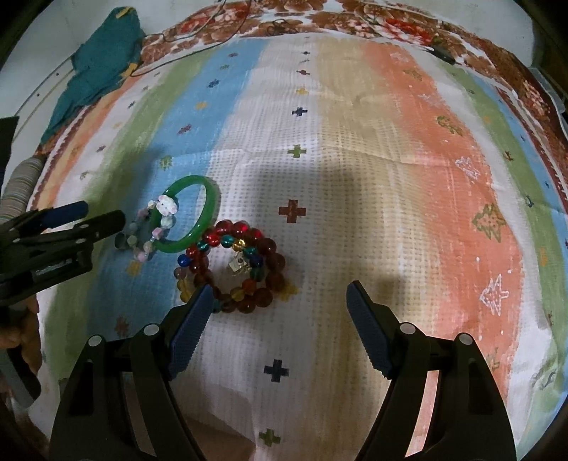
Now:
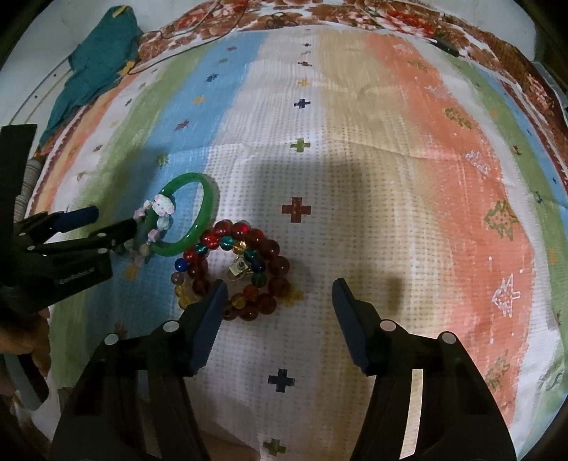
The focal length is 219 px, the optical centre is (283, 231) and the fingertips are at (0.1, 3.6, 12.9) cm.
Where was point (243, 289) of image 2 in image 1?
[242, 283]
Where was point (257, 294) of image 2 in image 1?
[255, 288]
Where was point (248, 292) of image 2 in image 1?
[246, 285]
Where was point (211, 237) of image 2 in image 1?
[212, 235]
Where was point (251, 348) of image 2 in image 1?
[249, 339]
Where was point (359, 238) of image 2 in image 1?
[350, 238]
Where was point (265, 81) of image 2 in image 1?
[265, 88]
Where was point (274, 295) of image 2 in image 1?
[271, 289]
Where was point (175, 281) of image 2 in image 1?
[177, 275]
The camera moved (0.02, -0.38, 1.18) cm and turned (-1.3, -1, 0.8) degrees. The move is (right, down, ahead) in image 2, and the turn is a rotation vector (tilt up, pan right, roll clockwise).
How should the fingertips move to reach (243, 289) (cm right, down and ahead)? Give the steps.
Same point in image 1: (242, 283)
Lens distortion: small
Corrected for the turn = (242, 283) rotated by (1.3, 1, -0.8) degrees = (247, 278)
Parallax in y = 278 − 289 = -11 px
Pixels from centre = 278 − 231 = 47 px
Depth = (focal length × move down − pixels from centre × move ahead) ÷ parallax = (219 × (-0.38) − 47 × 1.18) ÷ (-11) = (-83.22 − 55.46) ÷ (-11) = -138.68 ÷ (-11) = 12.6 cm
Right of the camera ≈ -2.4 cm
Down from the camera ≈ 3.5 cm
From the fingertips = (right, down, depth) − fingertips = (-2.4, 3.5, 12.6) − (0.1, 3.6, 12.9) = (-2.5, -0.1, -0.3) cm
Is that point where the fingertips would close? maybe
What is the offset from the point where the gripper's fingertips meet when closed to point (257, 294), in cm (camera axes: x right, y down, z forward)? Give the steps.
Same point in image 1: (255, 288)
Lens distortion: small
Corrected for the turn = (255, 288) rotated by (1.3, 1, -0.8) degrees = (260, 283)
Parallax in y = 283 − 294 = -11 px
Pixels from centre = 283 − 231 = 52 px
Depth = (focal length × move down − pixels from centre × move ahead) ÷ parallax = (219 × (-0.38) − 52 × 1.18) ÷ (-11) = (-83.22 − 61.36) ÷ (-11) = -144.58 ÷ (-11) = 13.1 cm
Right of the camera = (x − centre x) × depth ÷ focal length = (257 − 283) × 13.1 ÷ 219 = -1.6 cm
Down from the camera = (y − centre y) × depth ÷ focal length = (294 − 231) × 13.1 ÷ 219 = 3.8 cm
From the fingertips = (right, down, depth) − fingertips = (-1.6, 3.8, 13.1) − (0.1, 3.6, 12.9) = (-1.7, 0.2, 0.2) cm
Is that point where the fingertips would close? yes
